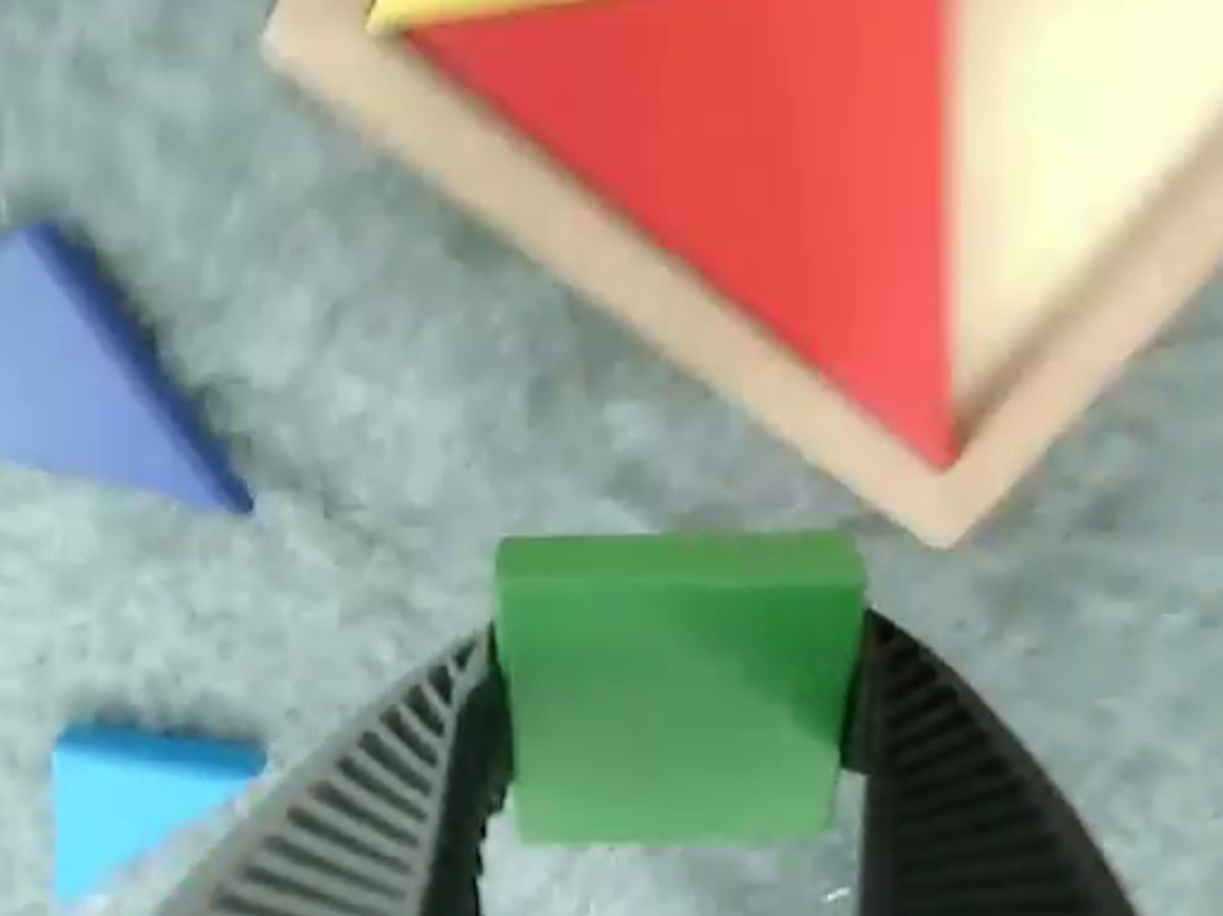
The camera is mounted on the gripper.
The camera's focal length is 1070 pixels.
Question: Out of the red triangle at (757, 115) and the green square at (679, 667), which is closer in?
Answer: the green square

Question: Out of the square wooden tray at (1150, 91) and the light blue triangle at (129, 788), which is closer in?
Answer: the square wooden tray

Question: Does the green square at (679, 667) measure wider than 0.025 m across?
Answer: yes

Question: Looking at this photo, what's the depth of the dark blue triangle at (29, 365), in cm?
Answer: 15.2 cm

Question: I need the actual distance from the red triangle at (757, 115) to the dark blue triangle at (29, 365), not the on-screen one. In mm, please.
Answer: 107 mm

